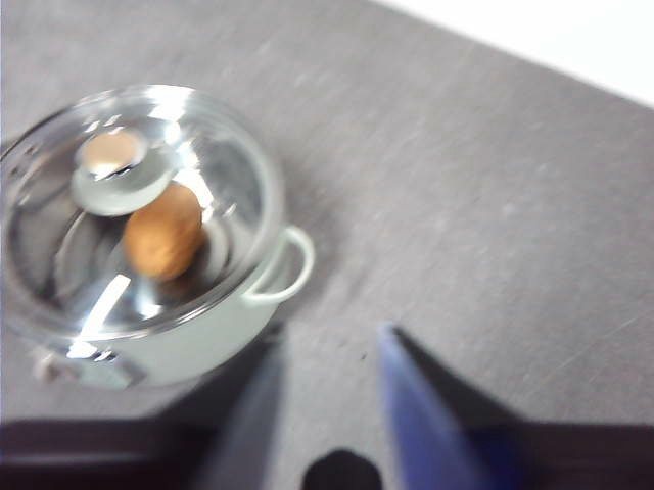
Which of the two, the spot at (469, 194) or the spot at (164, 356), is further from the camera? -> the spot at (469, 194)
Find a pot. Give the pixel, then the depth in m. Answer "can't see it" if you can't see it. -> (194, 341), 0.363 m
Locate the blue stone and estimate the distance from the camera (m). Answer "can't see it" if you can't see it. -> can't see it
